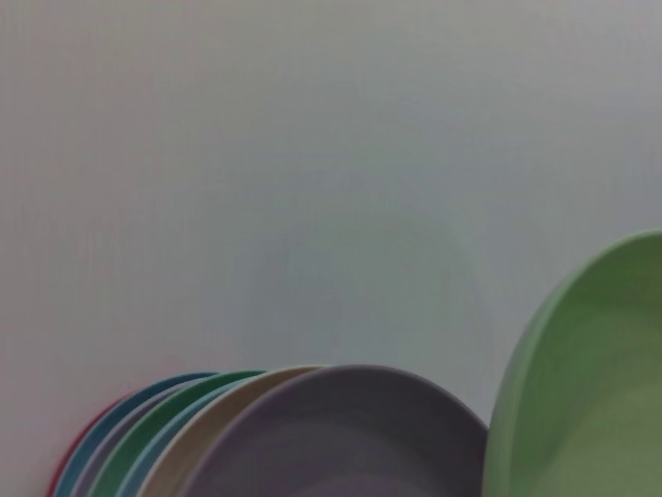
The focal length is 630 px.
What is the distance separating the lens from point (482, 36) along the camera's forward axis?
477mm

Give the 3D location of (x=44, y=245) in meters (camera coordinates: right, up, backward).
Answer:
(-0.173, 0.003, -0.395)

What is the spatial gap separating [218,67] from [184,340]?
184 mm

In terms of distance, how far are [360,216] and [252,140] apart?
0.093 meters

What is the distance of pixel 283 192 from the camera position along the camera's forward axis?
1.437 feet

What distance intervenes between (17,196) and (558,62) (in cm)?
40.1

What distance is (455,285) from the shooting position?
0.469 meters

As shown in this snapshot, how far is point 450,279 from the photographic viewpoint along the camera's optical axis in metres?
0.467

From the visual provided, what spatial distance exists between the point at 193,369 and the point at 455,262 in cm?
20.4

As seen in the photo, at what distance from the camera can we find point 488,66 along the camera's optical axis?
479 millimetres

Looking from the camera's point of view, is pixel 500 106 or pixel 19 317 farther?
pixel 500 106

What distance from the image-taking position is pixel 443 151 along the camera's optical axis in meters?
0.470

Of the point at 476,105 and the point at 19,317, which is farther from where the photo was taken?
the point at 476,105

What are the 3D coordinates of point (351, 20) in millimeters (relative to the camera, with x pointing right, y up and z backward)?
(19, 164, -451)

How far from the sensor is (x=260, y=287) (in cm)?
42.8

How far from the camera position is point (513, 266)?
0.483 m
